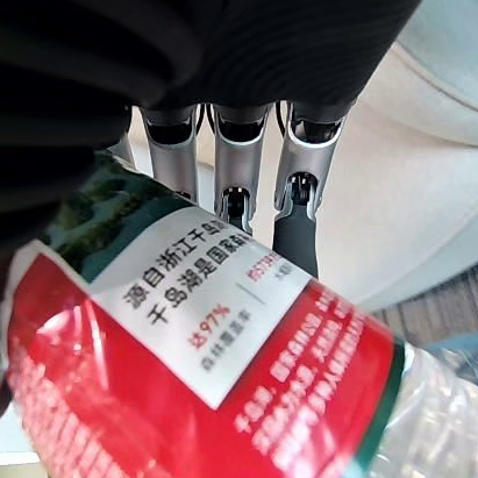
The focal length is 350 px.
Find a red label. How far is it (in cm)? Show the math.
Position in the image: (112, 419)
Edges: (10, 367), (378, 402)
Span in the image = √((378 - 10)² + (402 - 367)²) = 370 px
True span ≈ 7.3 cm
Distance = focal length × true span / span in the image = 350 × 7.3 / 370 = 6.9 cm
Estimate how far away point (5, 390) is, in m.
0.08
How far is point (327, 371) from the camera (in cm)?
6.8
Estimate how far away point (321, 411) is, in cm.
6.4
